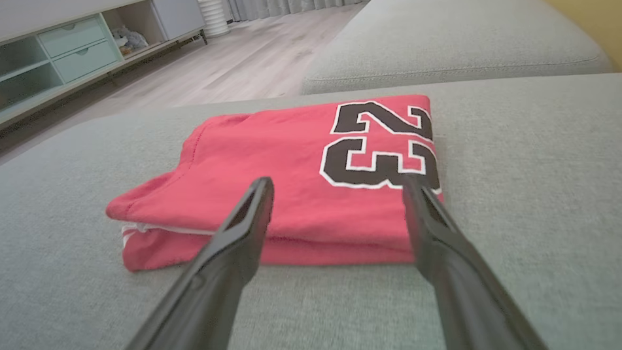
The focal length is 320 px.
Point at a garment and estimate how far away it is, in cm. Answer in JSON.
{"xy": [337, 151], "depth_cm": 22.0}
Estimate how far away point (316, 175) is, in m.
0.209
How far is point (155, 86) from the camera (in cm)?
207.9
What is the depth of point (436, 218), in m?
0.089
